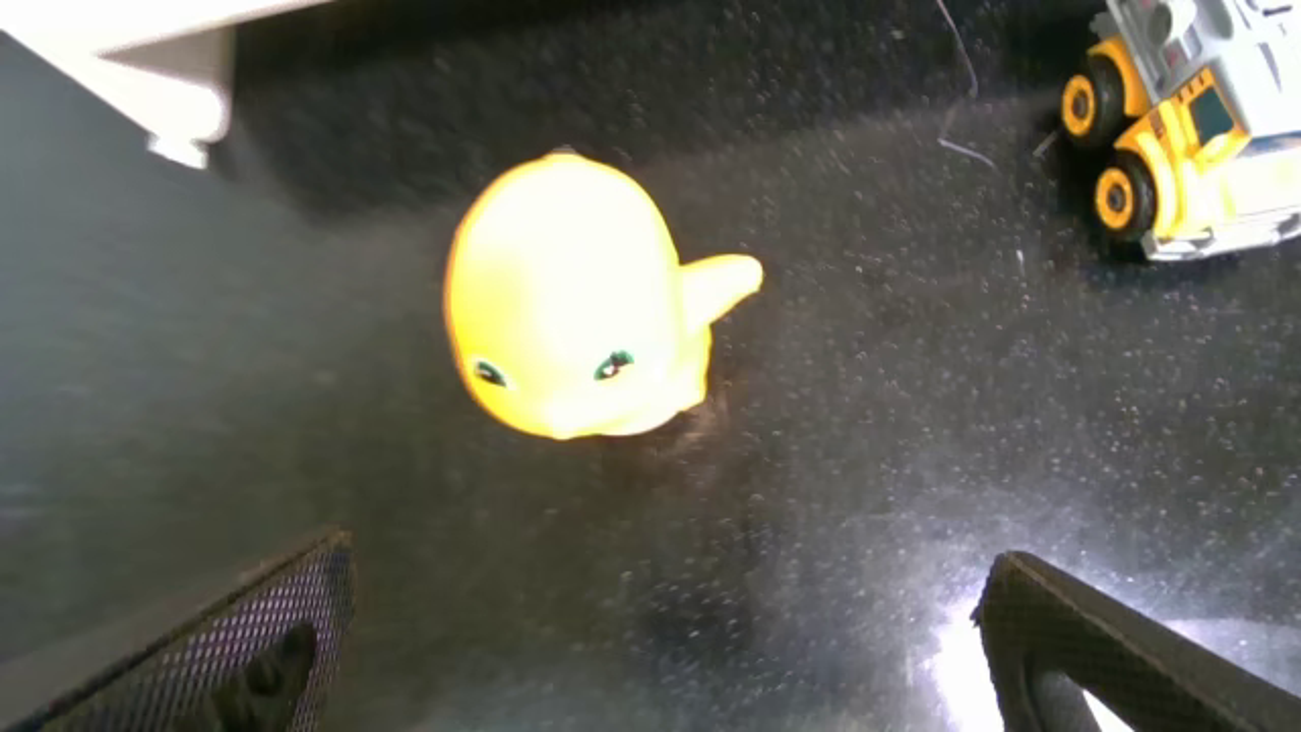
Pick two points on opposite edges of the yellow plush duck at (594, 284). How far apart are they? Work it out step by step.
True size ~ 6.7 cm
Edges: (522, 429), (642, 189)
Size in the image = sqrt((642 - 522)**2 + (429 - 189)**2) = 268 px
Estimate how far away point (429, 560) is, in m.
0.276
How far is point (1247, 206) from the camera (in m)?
0.218
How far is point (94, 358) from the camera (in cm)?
33.5
